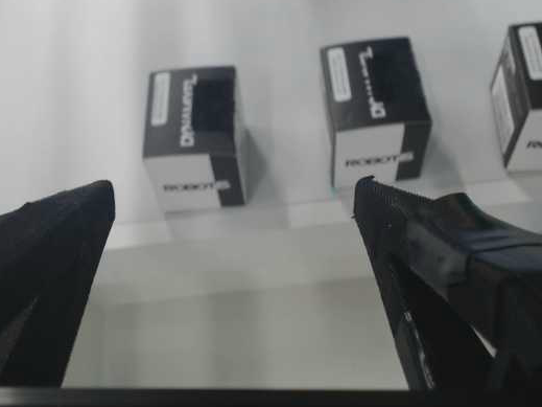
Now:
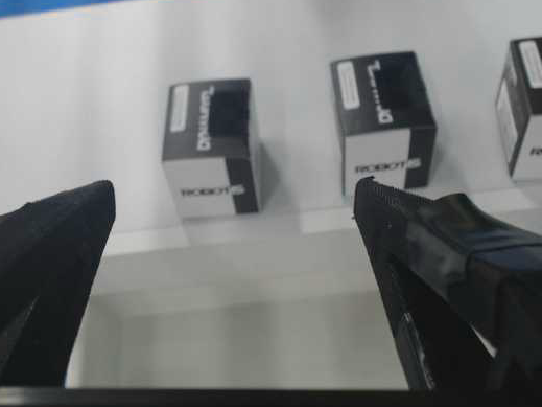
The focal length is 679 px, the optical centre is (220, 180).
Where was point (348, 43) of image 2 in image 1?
[338, 24]
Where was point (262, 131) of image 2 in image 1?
[247, 118]
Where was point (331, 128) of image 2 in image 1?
[320, 117]
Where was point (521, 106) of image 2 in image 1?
[519, 98]
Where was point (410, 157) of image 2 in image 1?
[403, 151]
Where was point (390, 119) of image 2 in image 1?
[383, 114]
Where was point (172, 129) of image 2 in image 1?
[153, 122]
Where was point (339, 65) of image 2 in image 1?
[330, 52]
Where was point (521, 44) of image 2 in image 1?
[521, 30]
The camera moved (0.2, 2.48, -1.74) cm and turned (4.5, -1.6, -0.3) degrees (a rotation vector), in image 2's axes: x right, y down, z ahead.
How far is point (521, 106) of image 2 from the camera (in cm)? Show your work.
In image 1: (519, 98)
Lens distortion: small
Corrected for the turn = (519, 98) rotated by (-4.5, 1.6, 0.3) degrees = (540, 153)
Shift in y = 153 - 106 = 47 px
Pixels from centre = 153 - 180 = -27 px
Depth = (focal length · move down - pixels from centre · move ahead) / shift = (679 · 2.48 - (-27) · (-1.74)) / 47 = (1683.92 - 46.98) / 47 = 1636.94 / 47 = 34.8 cm
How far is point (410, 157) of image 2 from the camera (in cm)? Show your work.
In image 1: (403, 151)
Lens distortion: small
Corrected for the turn = (403, 151) rotated by (-4.5, 1.6, 0.3) degrees = (423, 205)
Shift in y = 205 - 157 = 48 px
Pixels from centre = 205 - 180 = 25 px
Depth = (focal length · move down - pixels from centre · move ahead) / shift = (679 · 2.48 - 25 · (-1.74)) / 48 = (1683.92 - (-43.5)) / 48 = 1727.42 / 48 = 36.0 cm
